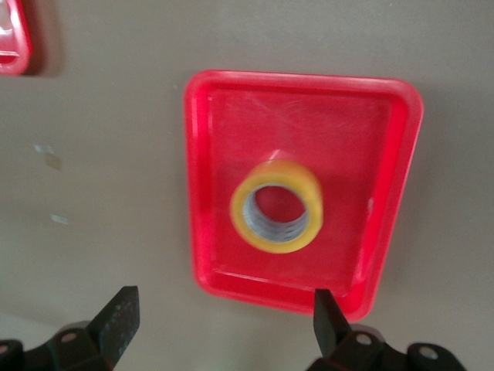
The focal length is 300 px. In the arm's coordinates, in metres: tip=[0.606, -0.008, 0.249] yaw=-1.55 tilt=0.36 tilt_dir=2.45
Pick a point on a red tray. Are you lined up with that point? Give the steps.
Red tray: pixel (349, 127)
Going straight down, the gripper lands at: (279, 173)
Error right in the image ≈ 0.077 m
Error up in the image ≈ 0.047 m
Image right, in the arm's axes = (cos(yaw), sin(yaw)) = (cos(-1.55), sin(-1.55)) = (0.021, -1.000)
Image up, in the arm's axes = (-sin(yaw), cos(yaw)) = (1.000, 0.021)
Move = error right × image right + error up × image up = 0.077 × (0.021, -1.000) + 0.047 × (1.000, 0.021) = (0.049, -0.076) m
Goal = tip + move = (0.606, -0.008) + (0.049, -0.076) = (0.655, -0.084) m
Distance to move = √(0.049² + (-0.076)²) = 0.090 m
Lined up (within 0.02 m)? 0.090 ≥ 0.02, so no
